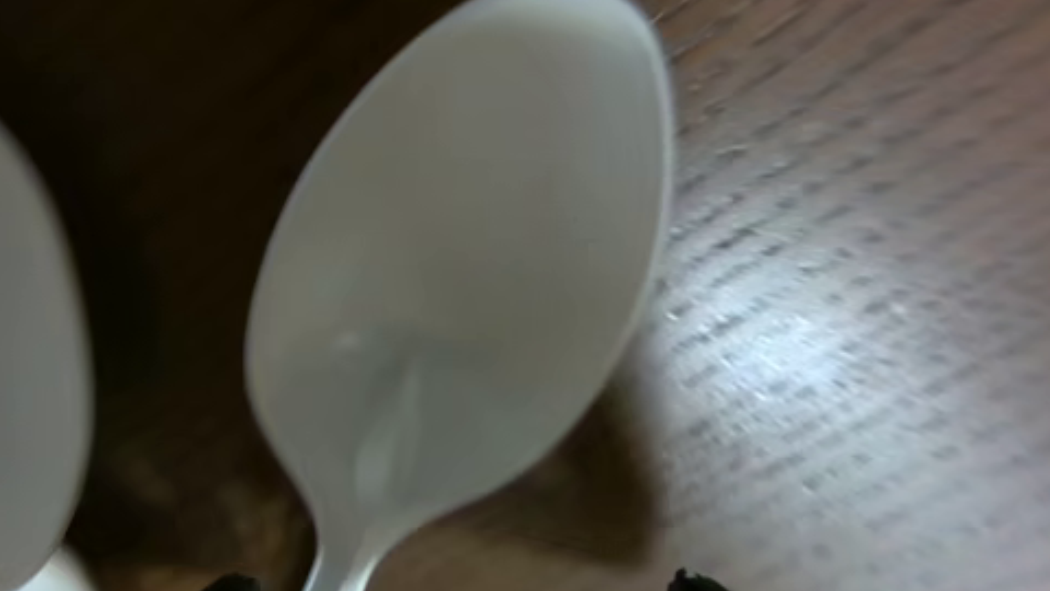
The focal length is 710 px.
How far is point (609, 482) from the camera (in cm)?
9.6
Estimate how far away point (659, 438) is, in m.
0.092
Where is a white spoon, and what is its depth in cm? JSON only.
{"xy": [464, 244], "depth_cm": 6.4}
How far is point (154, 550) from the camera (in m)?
0.099
